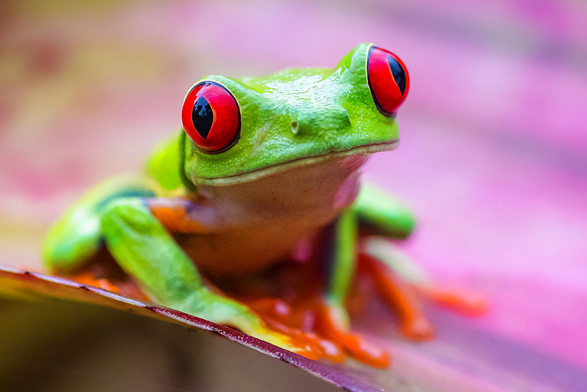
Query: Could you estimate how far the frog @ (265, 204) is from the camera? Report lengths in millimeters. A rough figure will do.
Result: 82 millimetres.
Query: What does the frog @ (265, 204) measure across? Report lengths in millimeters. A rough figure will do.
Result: 28 millimetres.
